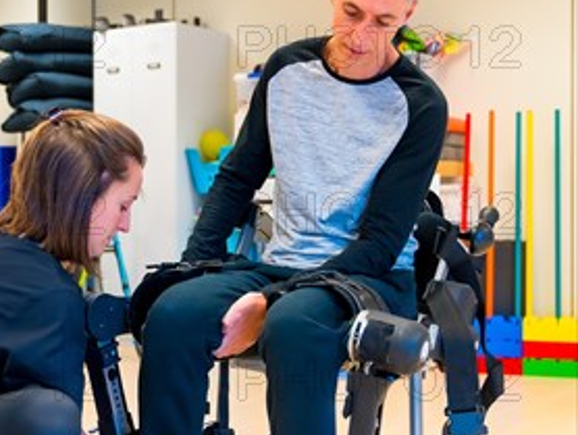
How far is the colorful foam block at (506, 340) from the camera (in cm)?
461.7
